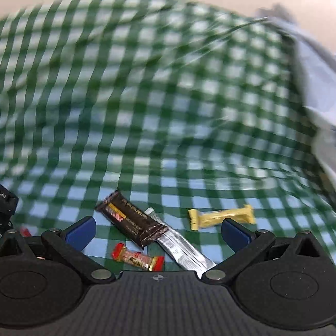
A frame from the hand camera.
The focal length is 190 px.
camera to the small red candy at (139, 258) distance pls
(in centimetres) roughly 24.4 cm
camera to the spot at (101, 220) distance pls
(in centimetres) roughly 29.4 cm
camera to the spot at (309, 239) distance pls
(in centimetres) roughly 7.0 cm
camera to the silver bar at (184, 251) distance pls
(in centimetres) roughly 25.7 cm
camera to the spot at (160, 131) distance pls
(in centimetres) roughly 43.1 cm
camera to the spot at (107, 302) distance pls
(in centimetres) roughly 4.2 cm
